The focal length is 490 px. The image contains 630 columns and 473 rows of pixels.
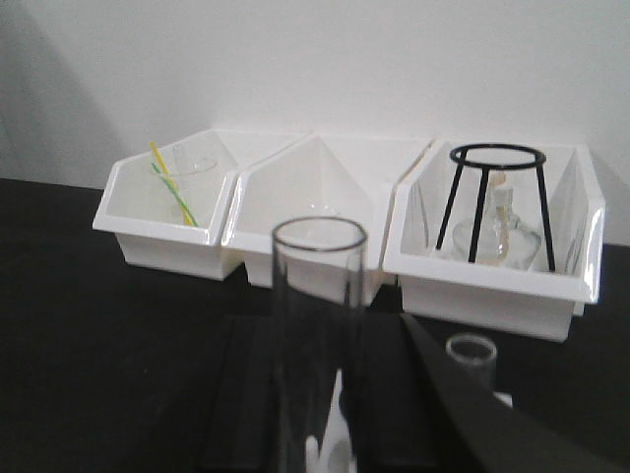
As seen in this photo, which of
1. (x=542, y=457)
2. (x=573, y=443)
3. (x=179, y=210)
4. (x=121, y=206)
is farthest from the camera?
(x=179, y=210)

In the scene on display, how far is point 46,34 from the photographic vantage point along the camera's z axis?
2.459ft

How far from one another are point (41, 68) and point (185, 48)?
28.0 cm

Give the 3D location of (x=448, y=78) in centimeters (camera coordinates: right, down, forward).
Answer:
(14.9, -15.9, 54.6)

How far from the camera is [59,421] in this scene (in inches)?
13.71

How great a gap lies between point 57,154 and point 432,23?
643 millimetres

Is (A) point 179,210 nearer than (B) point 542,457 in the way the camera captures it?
No

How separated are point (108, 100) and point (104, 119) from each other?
34mm

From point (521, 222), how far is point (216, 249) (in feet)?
0.958

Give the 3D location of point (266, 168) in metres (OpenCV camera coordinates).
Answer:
(-0.050, -0.055, 0.507)

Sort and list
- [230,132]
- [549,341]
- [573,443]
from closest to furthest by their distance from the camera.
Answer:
[573,443]
[549,341]
[230,132]

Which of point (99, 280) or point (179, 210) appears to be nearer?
point (99, 280)

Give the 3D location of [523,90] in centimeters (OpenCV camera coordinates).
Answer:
(22.1, -13.9, 52.2)

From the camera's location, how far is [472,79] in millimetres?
537

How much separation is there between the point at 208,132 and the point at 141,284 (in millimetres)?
248

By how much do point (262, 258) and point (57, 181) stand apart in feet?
1.866

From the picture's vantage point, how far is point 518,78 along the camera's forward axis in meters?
0.520

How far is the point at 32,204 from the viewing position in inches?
31.12

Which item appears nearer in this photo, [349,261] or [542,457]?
[542,457]

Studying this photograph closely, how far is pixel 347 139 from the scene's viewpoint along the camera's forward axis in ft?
2.025

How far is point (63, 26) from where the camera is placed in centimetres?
73.1

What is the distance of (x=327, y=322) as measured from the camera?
94 mm

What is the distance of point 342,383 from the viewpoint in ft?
0.314
